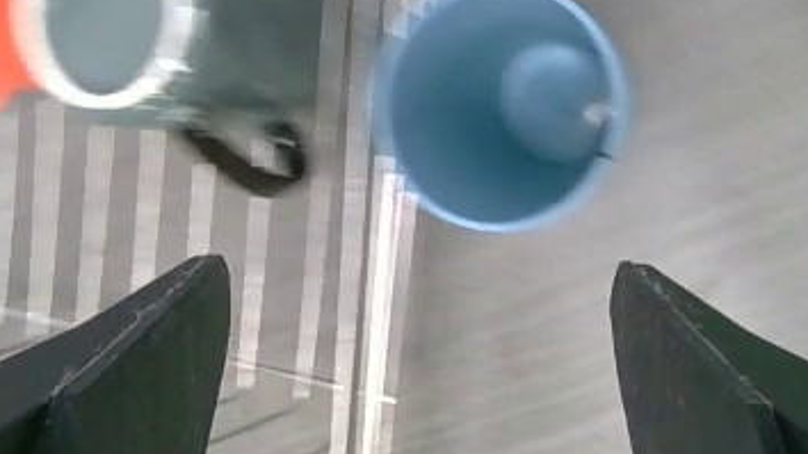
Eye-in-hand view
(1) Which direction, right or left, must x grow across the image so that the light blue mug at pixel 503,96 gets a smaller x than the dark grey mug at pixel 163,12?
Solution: Left.
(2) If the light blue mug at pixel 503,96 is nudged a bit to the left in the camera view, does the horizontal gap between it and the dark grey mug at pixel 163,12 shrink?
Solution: Yes.
